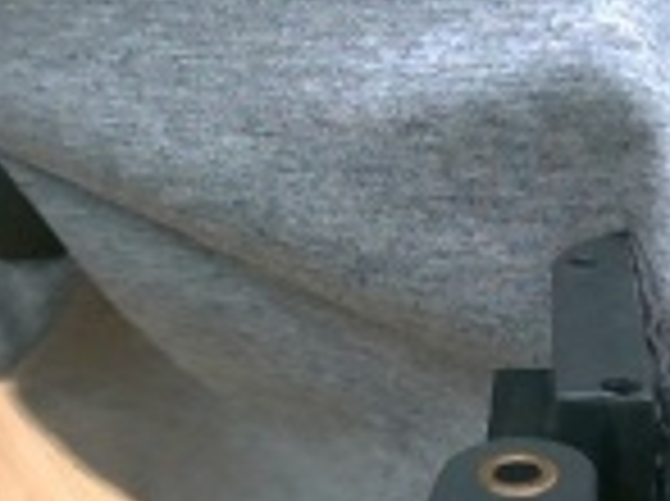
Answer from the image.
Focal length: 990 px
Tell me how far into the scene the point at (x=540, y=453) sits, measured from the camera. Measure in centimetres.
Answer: 6.9 centimetres
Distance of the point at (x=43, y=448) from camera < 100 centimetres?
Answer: yes
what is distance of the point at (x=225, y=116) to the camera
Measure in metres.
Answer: 0.129 metres
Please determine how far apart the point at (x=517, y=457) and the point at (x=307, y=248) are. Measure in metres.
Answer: 0.058 metres
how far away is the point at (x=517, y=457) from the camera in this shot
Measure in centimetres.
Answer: 6.9 centimetres
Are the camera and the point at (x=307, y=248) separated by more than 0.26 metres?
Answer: no
